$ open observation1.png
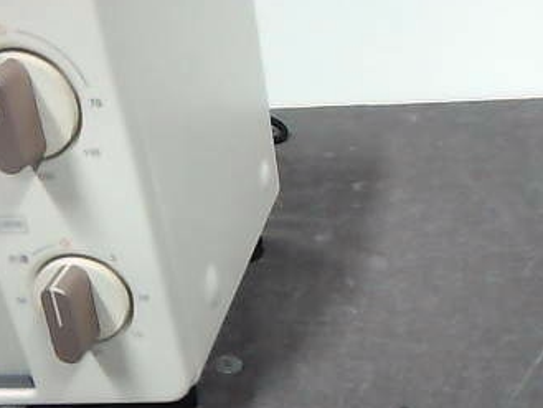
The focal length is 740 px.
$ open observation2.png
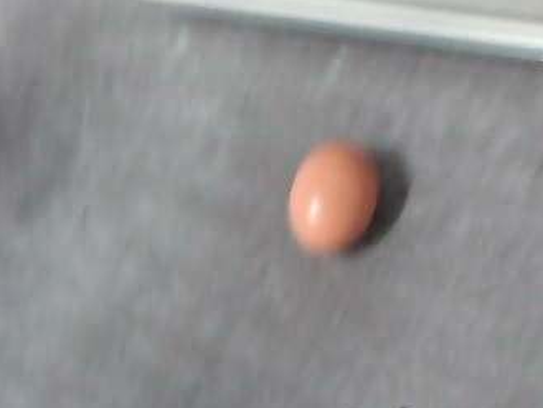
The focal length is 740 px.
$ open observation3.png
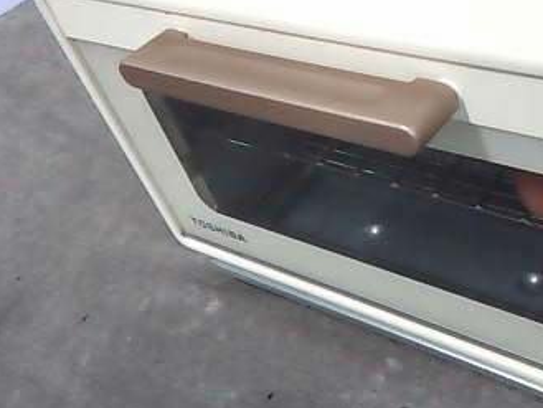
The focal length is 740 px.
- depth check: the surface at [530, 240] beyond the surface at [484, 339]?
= Yes
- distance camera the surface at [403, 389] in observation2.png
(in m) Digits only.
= 0.332
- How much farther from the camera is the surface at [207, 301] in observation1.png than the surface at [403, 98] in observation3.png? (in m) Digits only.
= 0.089
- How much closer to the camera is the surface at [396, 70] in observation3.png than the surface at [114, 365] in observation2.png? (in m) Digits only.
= 0.169
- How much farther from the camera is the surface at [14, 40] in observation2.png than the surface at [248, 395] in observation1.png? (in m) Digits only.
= 0.256
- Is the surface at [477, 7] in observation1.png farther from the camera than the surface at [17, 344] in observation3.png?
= Yes
